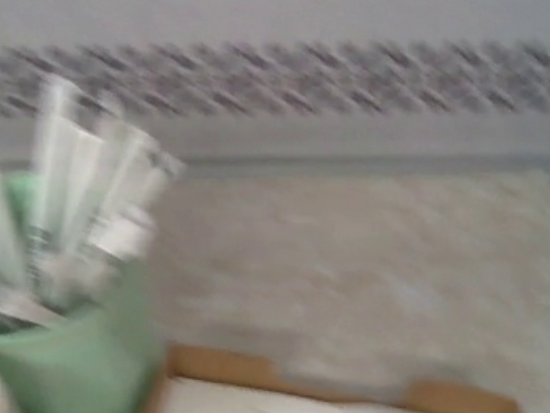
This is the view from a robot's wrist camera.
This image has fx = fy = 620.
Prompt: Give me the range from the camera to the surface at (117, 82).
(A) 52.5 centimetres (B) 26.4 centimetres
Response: (A) 52.5 centimetres

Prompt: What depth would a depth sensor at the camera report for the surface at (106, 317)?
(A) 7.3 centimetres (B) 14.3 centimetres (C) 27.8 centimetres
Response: (C) 27.8 centimetres

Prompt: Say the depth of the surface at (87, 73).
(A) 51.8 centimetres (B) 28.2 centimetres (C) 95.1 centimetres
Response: (A) 51.8 centimetres

